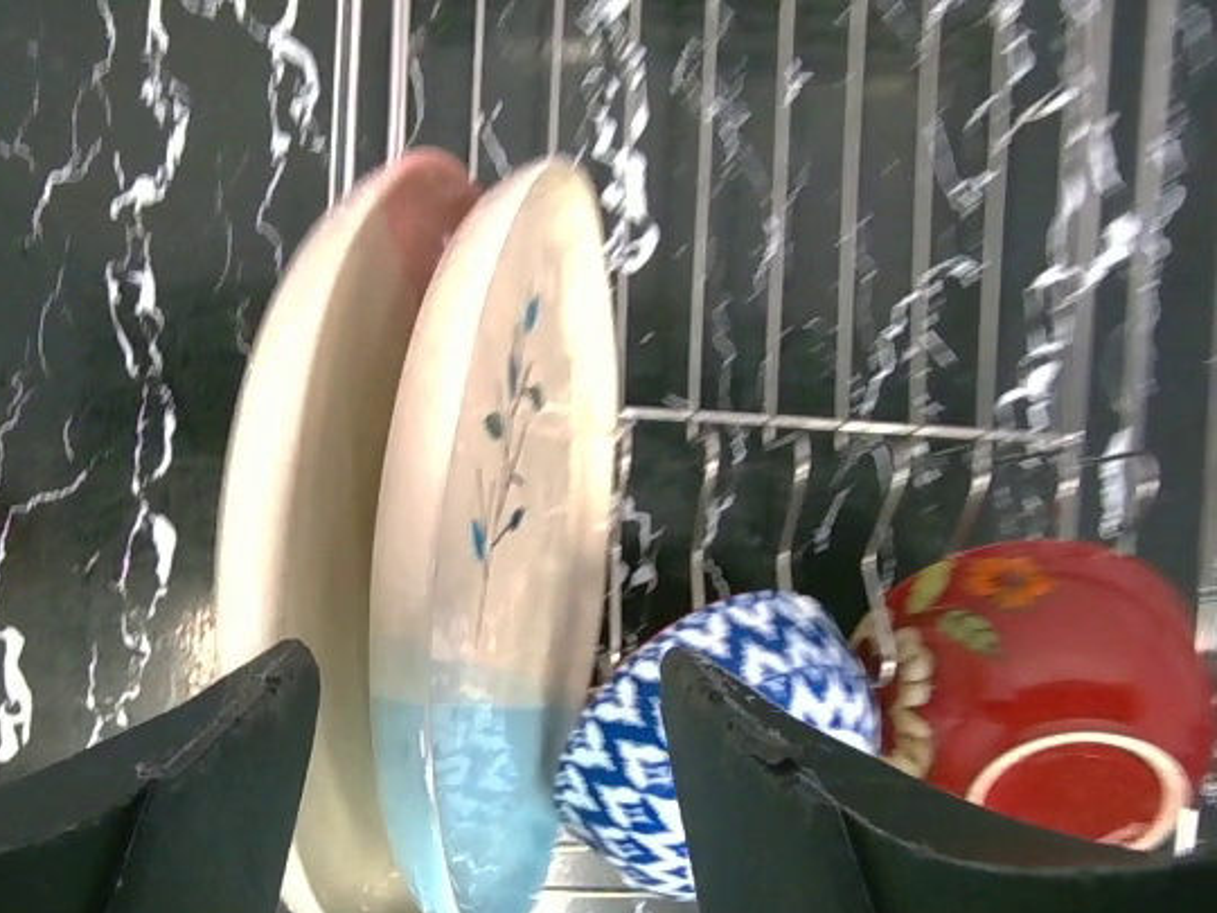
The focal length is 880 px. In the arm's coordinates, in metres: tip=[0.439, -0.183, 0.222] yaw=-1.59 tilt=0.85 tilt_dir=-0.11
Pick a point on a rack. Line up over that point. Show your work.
Rack: at (1015, 68)
Going straight down, the gripper lands at: (471, 635)
Offset right in the image ≈ 0.244 m
Offset up in the image ≈ 0.224 m
Image right, in the arm's axes = (cos(yaw), sin(yaw)) = (cos(-1.59), sin(-1.59)) = (-0.019, -1.000)
Image up, in the arm's axes = (-sin(yaw), cos(yaw)) = (1.000, -0.019)
Move = offset right × image right + offset up × image up = 0.244 × (-0.019, -1.000) + 0.224 × (1.000, -0.019) = (0.219, -0.248) m
New position = tip + move = (0.439, -0.183) + (0.219, -0.248) = (0.658, -0.431) m
Length of the move = √(0.219² + (-0.248)²) = 0.331 m
Lined up before the move (within 0.02 m)? 0.331 ≥ 0.02, so no
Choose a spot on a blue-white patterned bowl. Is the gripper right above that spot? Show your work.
Blue-white patterned bowl: at (774, 641)
Going straight down, the gripper lands at: (471, 635)
Offset right in the image ≈ 0.096 m
Offset up in the image ≈ -0.009 m
Image right, in the arm's axes = (cos(yaw), sin(yaw)) = (cos(-1.59), sin(-1.59)) = (-0.019, -1.000)
Image up, in the arm's axes = (-sin(yaw), cos(yaw)) = (1.000, -0.019)
Move = offset right × image right + offset up × image up = 0.096 × (-0.019, -1.000) + (-0.009) × (1.000, -0.019) = (-0.011, -0.096) m
New position = tip + move = (0.439, -0.183) + (-0.011, -0.096) = (0.428, -0.279) m
Length of the move = √((-0.011)² + (-0.096)²) = 0.097 m
Lined up (within 0.02 m)? 0.097 ≥ 0.02, so no
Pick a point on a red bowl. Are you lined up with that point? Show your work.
Red bowl: at (1028, 641)
Going straight down, the gripper lands at: (471, 635)
Offset right in the image ≈ 0.175 m
Offset up in the image ≈ -0.010 m
Image right, in the arm's axes = (cos(yaw), sin(yaw)) = (cos(-1.59), sin(-1.59)) = (-0.019, -1.000)
Image up, in the arm's axes = (-sin(yaw), cos(yaw)) = (1.000, -0.019)
Move = offset right × image right + offset up × image up = 0.175 × (-0.019, -1.000) + (-0.010) × (1.000, -0.019) = (-0.013, -0.175) m
New position = tip + move = (0.439, -0.183) + (-0.013, -0.175) = (0.426, -0.358) m
Length of the move = √((-0.013)² + (-0.175)²) = 0.175 m
Lined up (within 0.02 m)? 0.175 ≥ 0.02, so no
